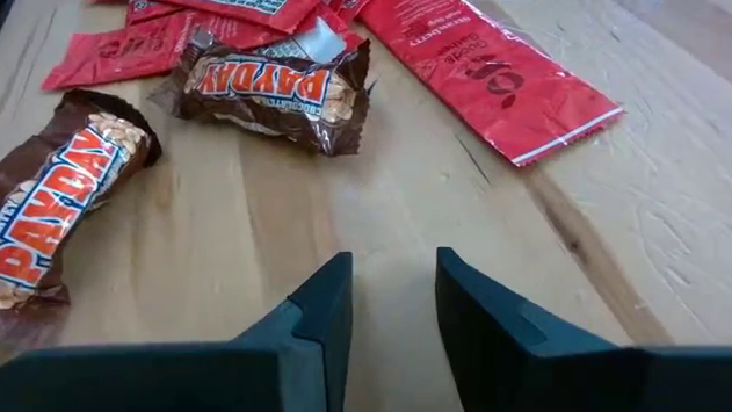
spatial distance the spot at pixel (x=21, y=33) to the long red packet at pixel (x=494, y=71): 28cm.
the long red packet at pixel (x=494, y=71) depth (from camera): 15cm.
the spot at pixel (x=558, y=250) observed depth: 11cm.
